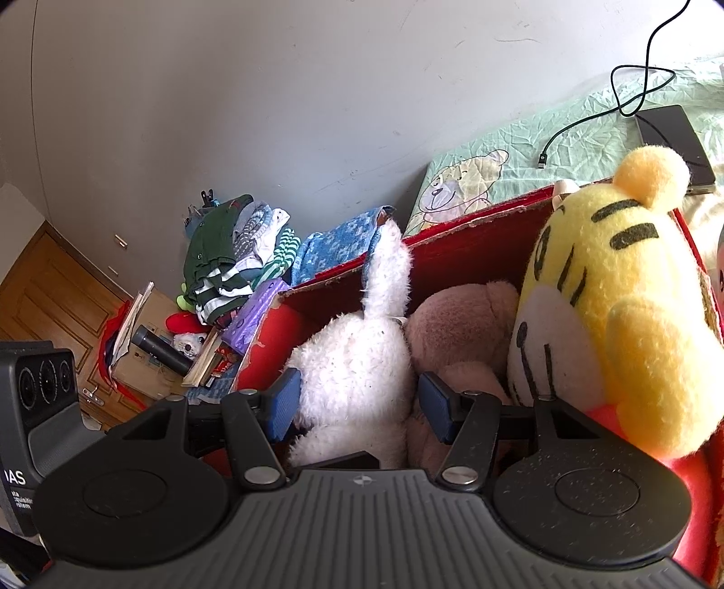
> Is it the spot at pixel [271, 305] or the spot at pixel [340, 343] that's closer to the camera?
The spot at pixel [340, 343], I think.
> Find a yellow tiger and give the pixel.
[602, 317]
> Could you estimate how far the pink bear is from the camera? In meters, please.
It's roughly 0.155 meters from the lens.
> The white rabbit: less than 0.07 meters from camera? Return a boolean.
false
